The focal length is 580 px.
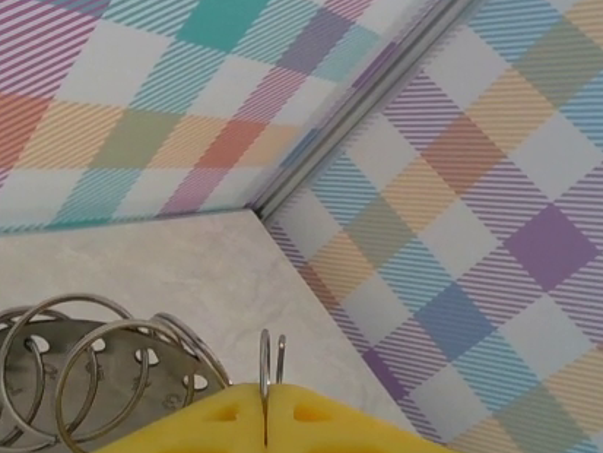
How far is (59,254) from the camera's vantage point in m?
0.598

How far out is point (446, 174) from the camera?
863mm

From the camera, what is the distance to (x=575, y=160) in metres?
0.777

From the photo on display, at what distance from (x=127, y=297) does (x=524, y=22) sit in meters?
0.632

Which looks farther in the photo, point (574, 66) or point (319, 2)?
point (574, 66)

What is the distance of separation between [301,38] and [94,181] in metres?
0.291

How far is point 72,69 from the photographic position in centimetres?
47.2

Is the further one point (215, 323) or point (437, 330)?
point (437, 330)

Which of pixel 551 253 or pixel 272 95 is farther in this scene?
pixel 551 253

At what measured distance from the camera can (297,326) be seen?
31.90 inches

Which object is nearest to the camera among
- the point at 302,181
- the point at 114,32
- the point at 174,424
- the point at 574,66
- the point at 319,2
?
the point at 174,424

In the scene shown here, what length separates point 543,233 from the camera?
80.5cm

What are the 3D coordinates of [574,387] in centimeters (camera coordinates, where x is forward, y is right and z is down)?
(80.4, 36.6, 21.6)

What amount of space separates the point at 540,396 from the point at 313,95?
52.4 cm

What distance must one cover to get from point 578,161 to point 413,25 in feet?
0.955

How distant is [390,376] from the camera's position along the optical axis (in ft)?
3.057

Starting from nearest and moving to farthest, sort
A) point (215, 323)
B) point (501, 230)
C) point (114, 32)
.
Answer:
1. point (114, 32)
2. point (215, 323)
3. point (501, 230)

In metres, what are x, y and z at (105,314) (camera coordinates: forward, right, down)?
(0.590, -0.204, 0.092)

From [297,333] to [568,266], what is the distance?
1.232 ft

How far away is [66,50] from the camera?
0.451 meters

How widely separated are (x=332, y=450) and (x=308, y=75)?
71.2cm

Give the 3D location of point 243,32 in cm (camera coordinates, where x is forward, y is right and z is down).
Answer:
(58.6, -6.1, -20.2)

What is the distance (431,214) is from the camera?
880mm
